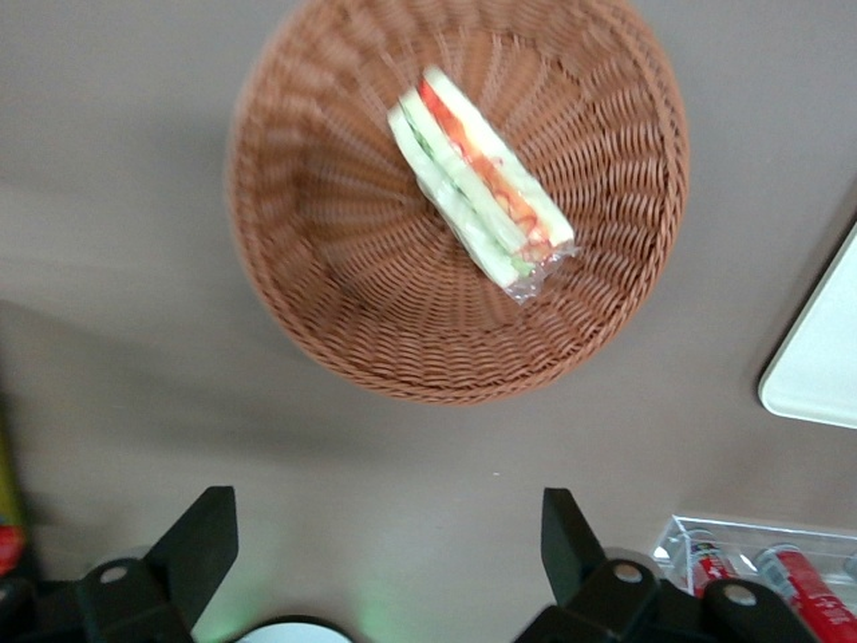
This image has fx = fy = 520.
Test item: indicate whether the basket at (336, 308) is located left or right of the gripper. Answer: For the basket, it's left.
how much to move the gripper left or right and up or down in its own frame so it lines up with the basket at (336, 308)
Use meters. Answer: In the tool frame, pointing the fingers straight at the basket at (336, 308) calls for a shift of 0.058 m left and 0.029 m up.
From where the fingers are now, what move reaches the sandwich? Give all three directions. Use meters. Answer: Roughly 0.039 m right, 0.108 m up and 0.142 m forward.
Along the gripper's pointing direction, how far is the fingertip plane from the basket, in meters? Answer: 0.234 m along the approach axis.
